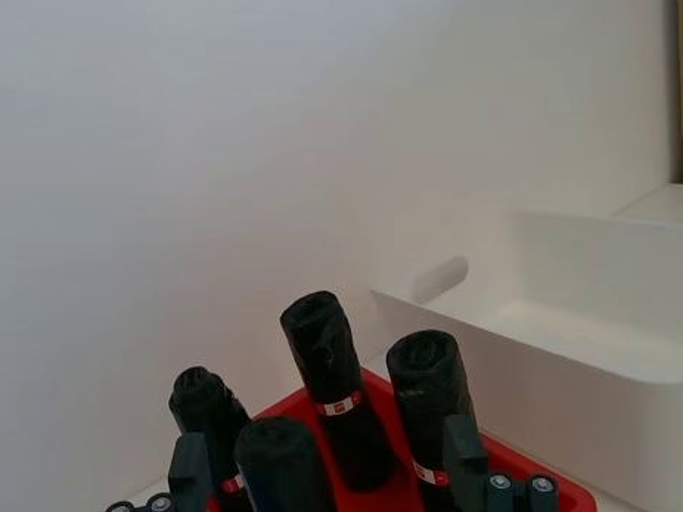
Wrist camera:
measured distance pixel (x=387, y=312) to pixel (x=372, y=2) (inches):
11.8
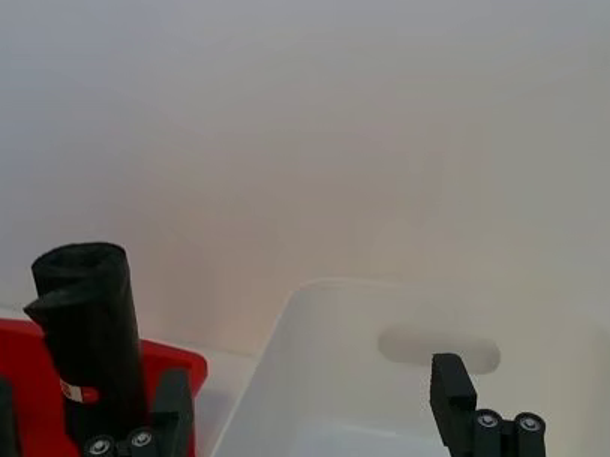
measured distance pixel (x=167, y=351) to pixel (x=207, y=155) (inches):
5.6
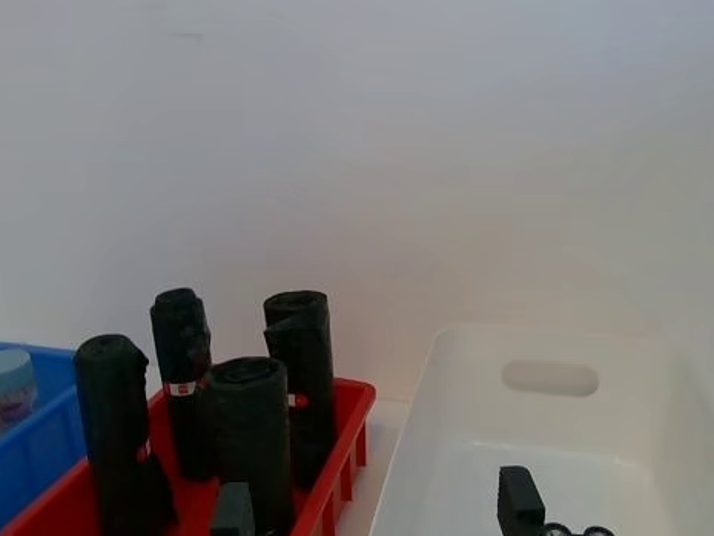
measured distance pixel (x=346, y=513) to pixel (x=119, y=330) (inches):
14.8
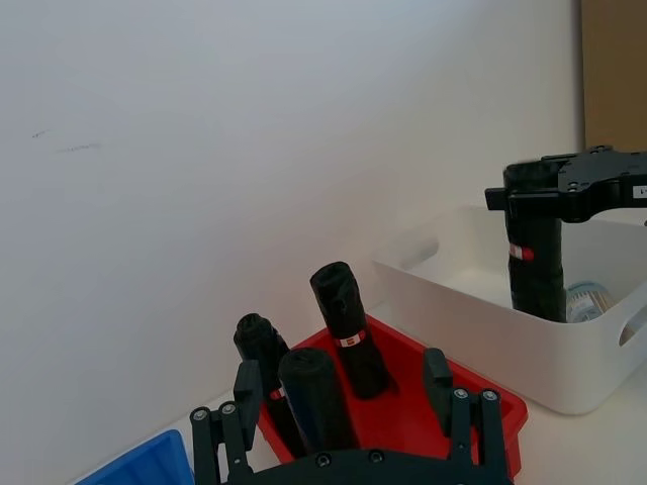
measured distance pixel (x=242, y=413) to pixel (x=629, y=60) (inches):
33.5
